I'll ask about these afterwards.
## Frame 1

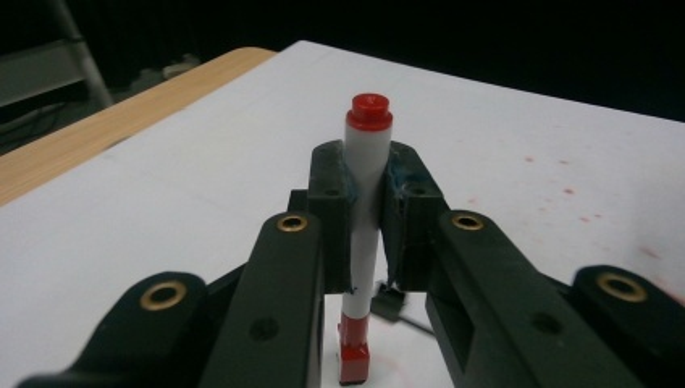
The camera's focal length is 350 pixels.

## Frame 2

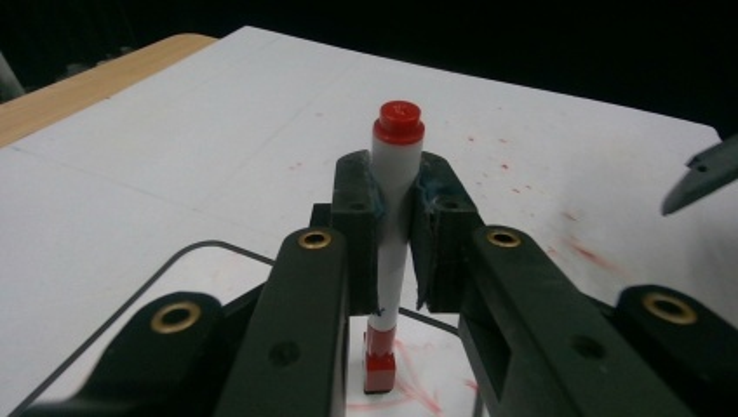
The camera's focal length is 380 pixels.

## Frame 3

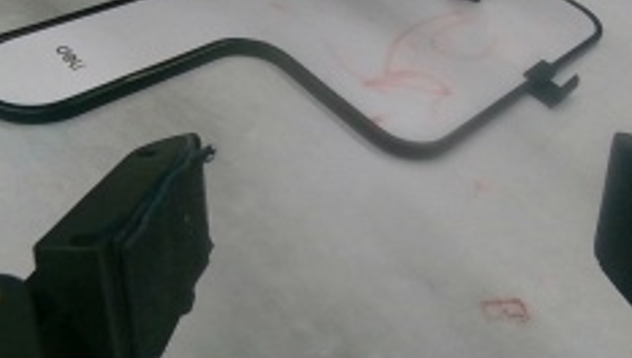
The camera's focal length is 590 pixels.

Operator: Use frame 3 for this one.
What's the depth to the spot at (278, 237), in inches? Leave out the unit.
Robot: 6.7
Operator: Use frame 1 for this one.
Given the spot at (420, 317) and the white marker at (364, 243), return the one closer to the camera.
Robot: white marker at (364, 243)
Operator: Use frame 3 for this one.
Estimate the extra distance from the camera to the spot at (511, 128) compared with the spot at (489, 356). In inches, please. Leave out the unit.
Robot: 2.5
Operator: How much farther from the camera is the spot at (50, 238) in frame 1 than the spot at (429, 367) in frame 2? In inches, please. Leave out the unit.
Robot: 1.7
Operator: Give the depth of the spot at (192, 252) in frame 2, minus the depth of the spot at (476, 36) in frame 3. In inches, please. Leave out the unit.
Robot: -2.1
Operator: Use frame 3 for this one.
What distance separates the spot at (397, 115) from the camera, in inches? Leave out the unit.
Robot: 8.2
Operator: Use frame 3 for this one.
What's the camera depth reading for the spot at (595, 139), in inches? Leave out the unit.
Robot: 8.9
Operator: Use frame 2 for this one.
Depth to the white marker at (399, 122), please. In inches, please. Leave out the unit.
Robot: 3.5
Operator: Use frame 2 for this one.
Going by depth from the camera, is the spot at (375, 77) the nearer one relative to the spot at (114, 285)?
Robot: no
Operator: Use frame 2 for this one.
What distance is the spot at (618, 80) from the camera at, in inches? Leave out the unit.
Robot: 20.3
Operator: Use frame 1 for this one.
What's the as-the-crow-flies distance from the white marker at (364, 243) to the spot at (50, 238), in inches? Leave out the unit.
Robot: 8.0
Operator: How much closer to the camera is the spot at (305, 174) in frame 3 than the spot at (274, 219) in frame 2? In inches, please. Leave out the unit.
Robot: 1.4
